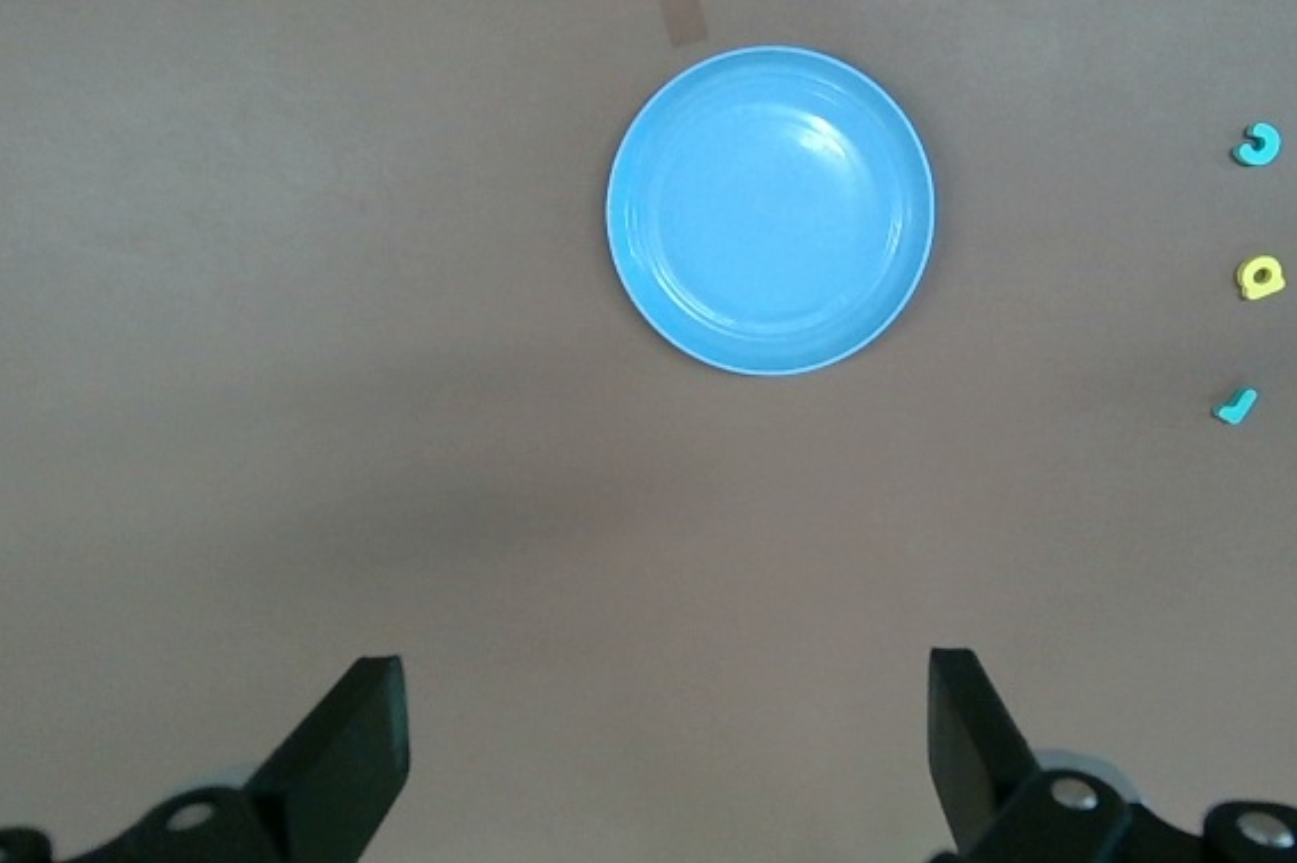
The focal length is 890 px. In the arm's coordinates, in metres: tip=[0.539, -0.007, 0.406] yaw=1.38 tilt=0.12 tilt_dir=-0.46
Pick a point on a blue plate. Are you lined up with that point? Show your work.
Blue plate: at (770, 208)
Where the gripper would land: (732, 308)
Error right in the picture: about 0.025 m
Error up in the picture: about 0.062 m
Picture right, in the arm's axes = (cos(yaw), sin(yaw)) = (cos(1.38), sin(1.38)) = (0.190, 0.982)
Picture up, in the arm's axes = (-sin(yaw), cos(yaw)) = (-0.982, 0.190)
Move = error right * picture right + error up * picture up = 0.025 * (0.190, 0.982) + 0.062 * (-0.982, 0.190) = (-0.056, 0.036) m
New position = tip + move = (0.539, -0.007) + (-0.056, 0.036) = (0.483, 0.029) m
Length of the move = sqrt((-0.056)^2 + 0.036^2) = 0.067 m
Lined up (within 0.02 m)? 0.067 >= 0.02, so no
